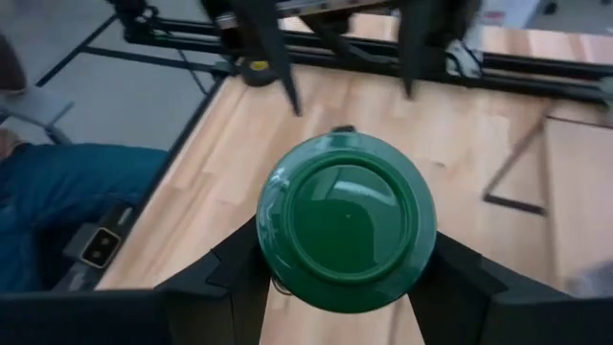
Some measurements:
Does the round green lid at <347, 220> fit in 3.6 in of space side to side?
Yep.
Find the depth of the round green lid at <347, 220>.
7.6 cm.
